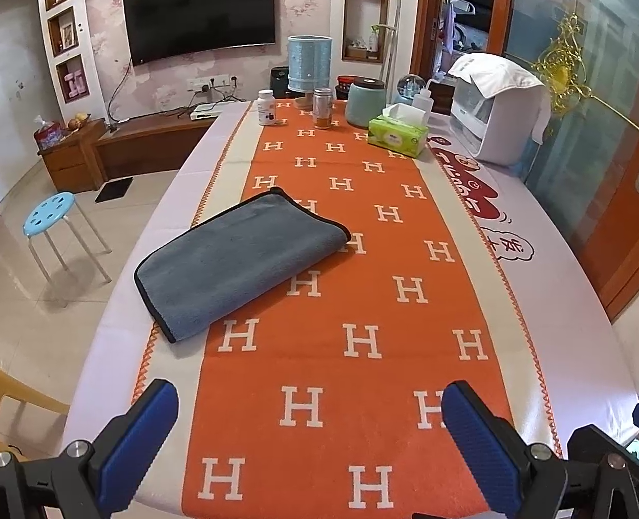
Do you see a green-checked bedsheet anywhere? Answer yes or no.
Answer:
No
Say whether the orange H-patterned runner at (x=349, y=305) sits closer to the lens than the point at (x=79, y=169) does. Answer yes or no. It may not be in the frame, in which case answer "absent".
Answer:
Yes
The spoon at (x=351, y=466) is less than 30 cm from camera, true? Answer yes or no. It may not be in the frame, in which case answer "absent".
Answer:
absent
